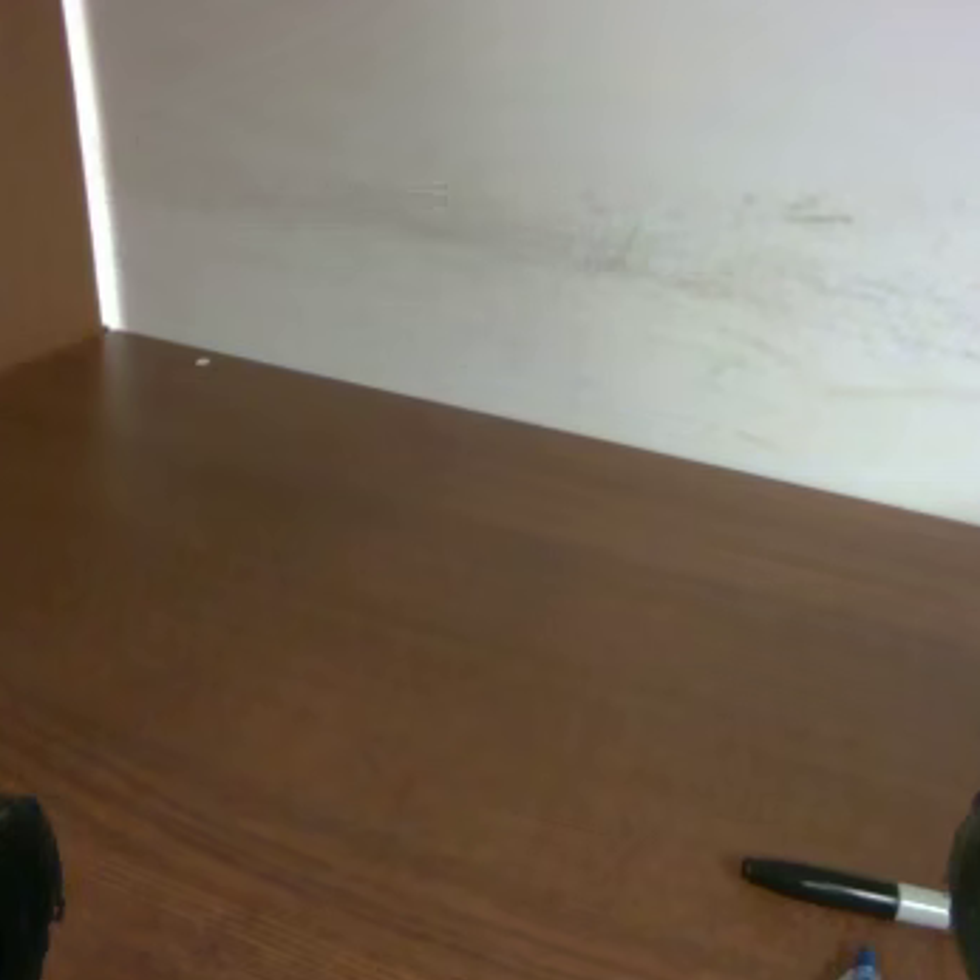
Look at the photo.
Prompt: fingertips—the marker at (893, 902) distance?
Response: 0.265 m

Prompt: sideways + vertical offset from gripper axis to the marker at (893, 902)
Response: right: 0.127 m / down: 0.180 m

